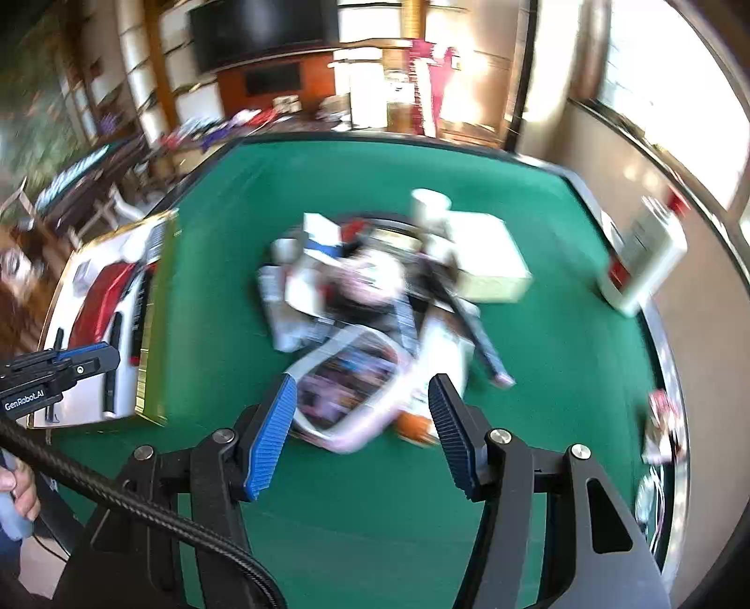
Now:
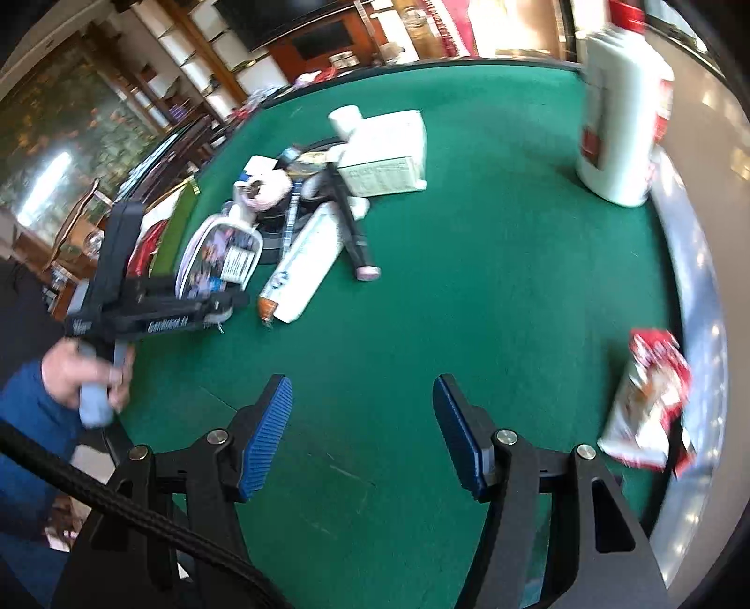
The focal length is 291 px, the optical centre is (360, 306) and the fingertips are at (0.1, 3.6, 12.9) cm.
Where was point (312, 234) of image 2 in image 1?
[439, 336]
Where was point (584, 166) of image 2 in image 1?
[606, 285]
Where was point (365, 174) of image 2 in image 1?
[495, 285]
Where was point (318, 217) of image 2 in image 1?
[435, 317]
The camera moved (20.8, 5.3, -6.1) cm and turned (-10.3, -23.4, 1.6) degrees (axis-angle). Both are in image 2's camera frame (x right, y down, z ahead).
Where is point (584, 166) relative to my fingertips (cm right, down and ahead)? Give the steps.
Same point in image 1: (606, 285)
Lens distortion: too large to triangulate
Estimated depth ~ 17.8 cm
Right of the camera ~ 20.2 cm
Down from the camera ~ -12.6 cm
Offset = (right, down, depth) - fingertips = (20.2, -12.6, 17.8) - (0.1, 3.6, 12.9) = (20.1, -16.2, 4.9) cm
If I closed now, would that point be between the fingertips? no
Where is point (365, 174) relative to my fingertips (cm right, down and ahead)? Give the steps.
Same point in image 1: (495, 285)
Lens distortion: small
With the camera's turn undone = (495, 285) rotated by (10.3, 23.4, -1.6) degrees = (696, 204)
Parallax in x = 696 - 365 = 331 px
Pixels from centre = 696 - 360 = 336 px
Depth = (focal length * move right - pixels from centre * move ahead) / parallax = (291 * 20.8 - 336 * (-6.1)) / 331 = (6052.8 - (-2049.6)) / 331 = 8102.4 / 331 = 24.5 cm
Right of the camera ~ 0.5 cm
Down from the camera ~ -12.0 cm
Offset = (right, down, depth) - fingertips = (0.5, -12.0, 24.5) - (0.1, 3.6, 12.9) = (0.4, -15.6, 11.6) cm
If I closed now, would that point be between the fingertips? no
